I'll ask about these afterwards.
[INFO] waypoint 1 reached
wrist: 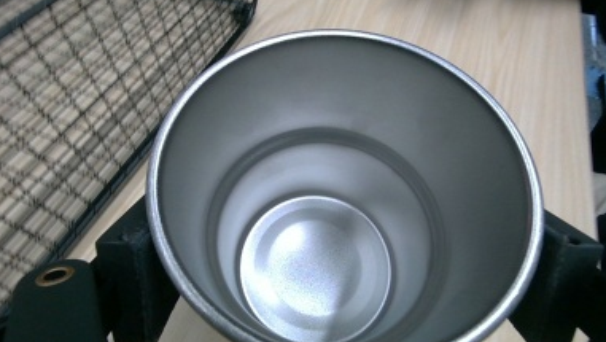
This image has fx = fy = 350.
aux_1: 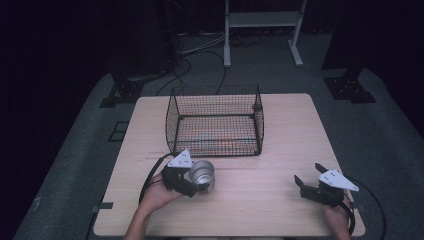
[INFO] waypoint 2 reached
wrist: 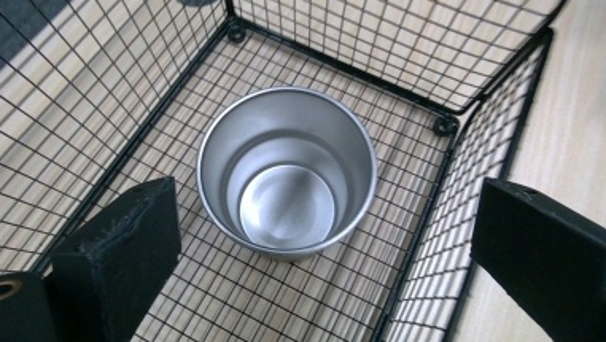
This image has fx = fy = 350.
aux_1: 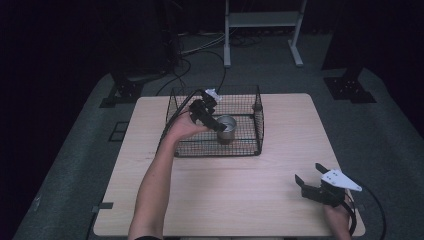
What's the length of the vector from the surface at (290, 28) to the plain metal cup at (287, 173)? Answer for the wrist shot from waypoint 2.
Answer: ~0.134 m
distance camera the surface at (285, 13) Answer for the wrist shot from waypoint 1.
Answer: ~0.299 m
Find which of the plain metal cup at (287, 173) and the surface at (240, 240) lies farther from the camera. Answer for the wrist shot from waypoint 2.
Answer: the plain metal cup at (287, 173)
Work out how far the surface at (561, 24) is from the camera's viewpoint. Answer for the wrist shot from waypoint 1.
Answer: ~0.314 m
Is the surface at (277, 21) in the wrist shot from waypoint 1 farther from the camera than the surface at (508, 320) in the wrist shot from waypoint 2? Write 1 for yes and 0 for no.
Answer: 1
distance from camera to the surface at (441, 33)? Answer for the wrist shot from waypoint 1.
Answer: ~0.296 m
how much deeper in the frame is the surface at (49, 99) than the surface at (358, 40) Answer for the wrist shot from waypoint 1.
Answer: ~0.151 m
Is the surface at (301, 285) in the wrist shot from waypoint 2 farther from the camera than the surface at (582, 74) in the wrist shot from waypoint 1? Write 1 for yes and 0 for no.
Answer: 0
